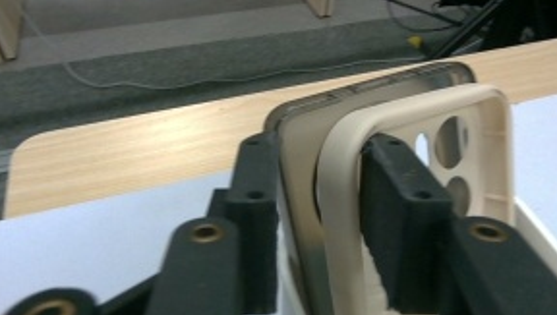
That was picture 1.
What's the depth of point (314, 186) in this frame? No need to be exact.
Around 11 centimetres.

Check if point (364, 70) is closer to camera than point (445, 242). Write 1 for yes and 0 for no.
0

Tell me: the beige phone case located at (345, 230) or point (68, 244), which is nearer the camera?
The beige phone case located at (345, 230).

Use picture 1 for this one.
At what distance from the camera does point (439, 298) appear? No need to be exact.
Around 8 centimetres.

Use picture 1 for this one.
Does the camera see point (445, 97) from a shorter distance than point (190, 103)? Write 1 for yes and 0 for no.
1

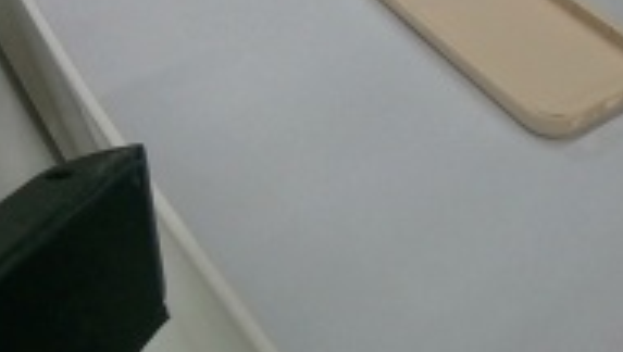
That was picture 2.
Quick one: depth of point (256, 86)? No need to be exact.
Around 34 centimetres.

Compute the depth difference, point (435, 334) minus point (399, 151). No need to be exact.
Around -6 centimetres.

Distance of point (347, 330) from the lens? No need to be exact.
Around 24 centimetres.

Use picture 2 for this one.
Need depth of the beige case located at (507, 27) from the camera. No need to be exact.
Around 35 centimetres.

